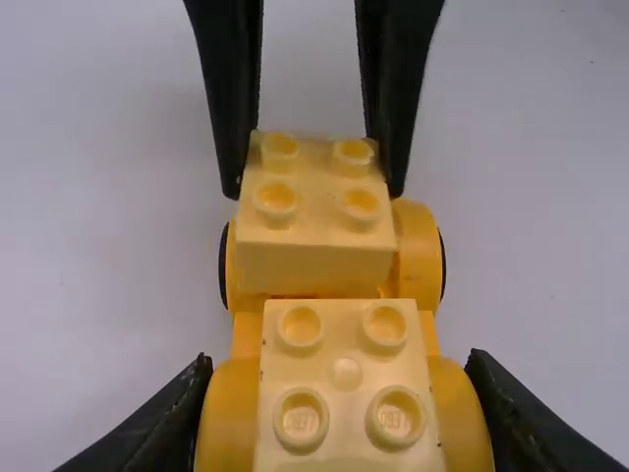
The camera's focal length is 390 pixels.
### Is the yellow block at x=312, y=265 left or right of the gripper, and by how much, in cm?
left 0.3 centimetres

### Tell me the distance from the viewpoint to the yellow block at x=312, y=265.
1: 8.1 centimetres
2: 17.4 centimetres
3: 3.8 centimetres
1

